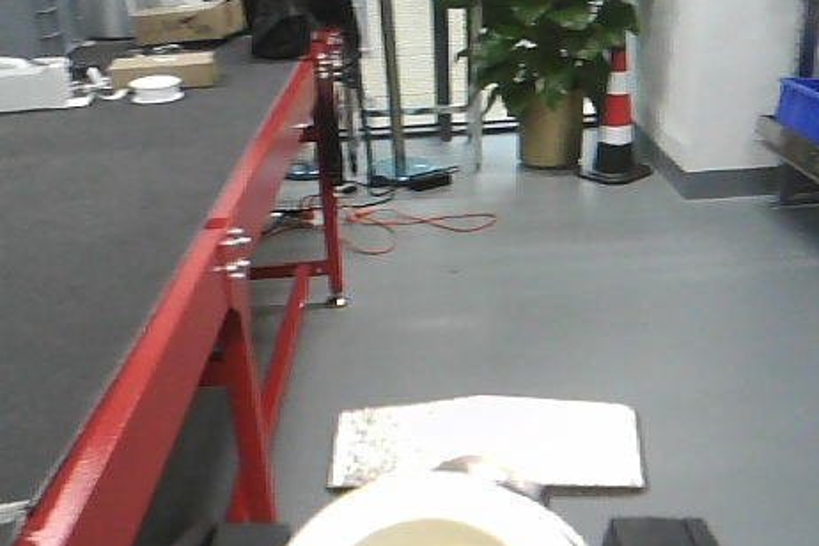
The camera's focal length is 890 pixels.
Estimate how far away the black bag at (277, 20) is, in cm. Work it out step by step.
Physical size ≈ 14.7 cm
Edge pixels: (254, 19), (314, 24)
Apparent size = √((314 - 254)² + (24 - 19)²) = 60 px
Distance from the camera = focal length × physical size / apparent size = 890 × 14.7 / 60 = 218.1 cm
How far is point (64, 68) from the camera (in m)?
1.930
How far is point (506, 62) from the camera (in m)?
3.389
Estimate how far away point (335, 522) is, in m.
0.106
